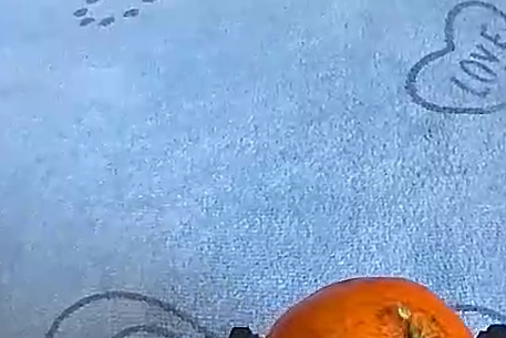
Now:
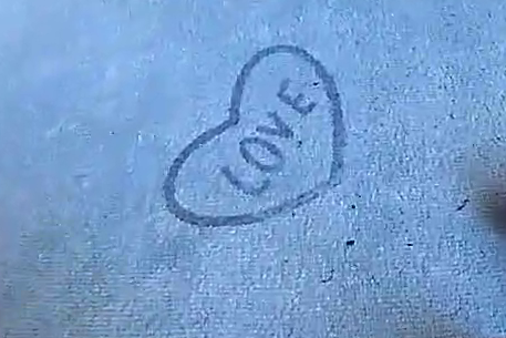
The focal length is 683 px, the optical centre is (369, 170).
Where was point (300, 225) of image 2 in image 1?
out of view
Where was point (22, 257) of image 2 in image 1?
[294, 128]
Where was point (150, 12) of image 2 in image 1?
out of view
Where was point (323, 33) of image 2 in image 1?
out of view
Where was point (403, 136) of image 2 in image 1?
out of view
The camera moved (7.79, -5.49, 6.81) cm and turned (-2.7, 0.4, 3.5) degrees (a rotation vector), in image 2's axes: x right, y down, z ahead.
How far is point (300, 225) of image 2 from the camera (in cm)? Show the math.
Match in image 1: out of view, so can't triangulate
Estimated depth: about 20.4 cm
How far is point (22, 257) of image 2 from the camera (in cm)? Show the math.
Match in image 1: (294, 128)
Lens distortion: too large to triangulate
Estimated depth: about 19.6 cm
